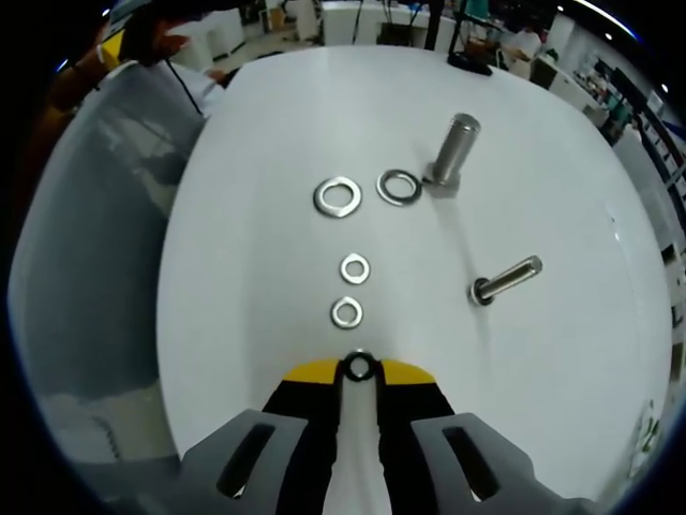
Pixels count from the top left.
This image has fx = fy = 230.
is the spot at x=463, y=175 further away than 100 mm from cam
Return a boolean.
True
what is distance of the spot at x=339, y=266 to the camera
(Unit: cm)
14.2
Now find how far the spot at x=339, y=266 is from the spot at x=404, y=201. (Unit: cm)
6.8
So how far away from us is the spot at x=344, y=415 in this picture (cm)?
10.9
